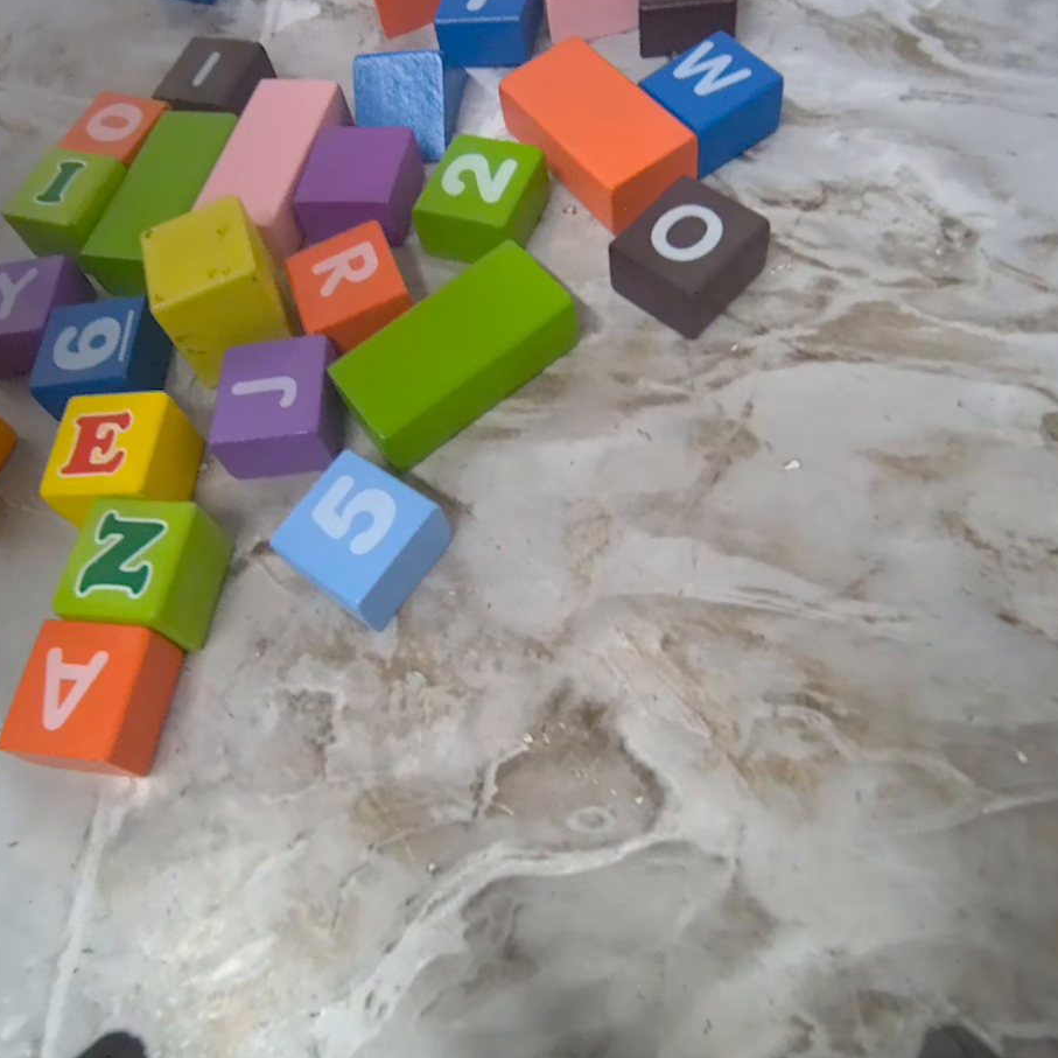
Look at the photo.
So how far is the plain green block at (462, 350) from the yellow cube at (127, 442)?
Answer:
approx. 3.4 inches
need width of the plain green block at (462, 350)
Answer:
approx. 1.2 inches
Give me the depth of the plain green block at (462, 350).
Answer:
approx. 7.7 inches
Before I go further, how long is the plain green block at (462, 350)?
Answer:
approx. 2.4 inches
